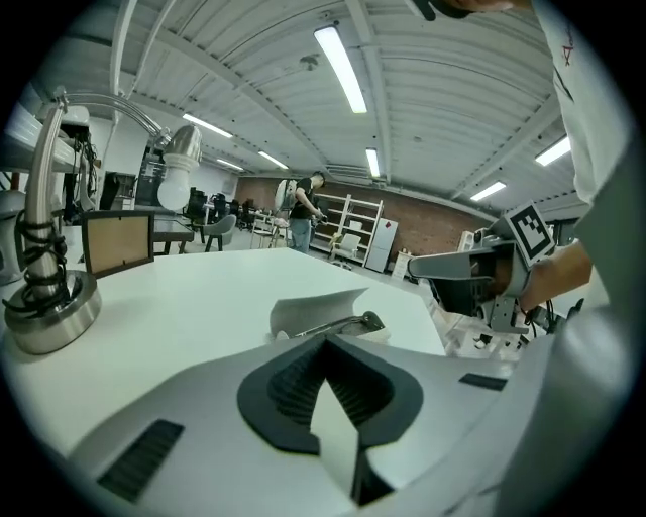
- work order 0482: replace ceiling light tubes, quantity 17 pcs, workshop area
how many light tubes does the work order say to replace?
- 17 pcs
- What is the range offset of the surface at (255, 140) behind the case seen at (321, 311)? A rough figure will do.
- ~3.3 m.
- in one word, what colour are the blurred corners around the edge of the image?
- black
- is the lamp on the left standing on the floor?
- no, it's standing on the white table.
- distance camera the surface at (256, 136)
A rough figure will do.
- ~3.3 m.
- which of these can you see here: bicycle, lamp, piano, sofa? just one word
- lamp
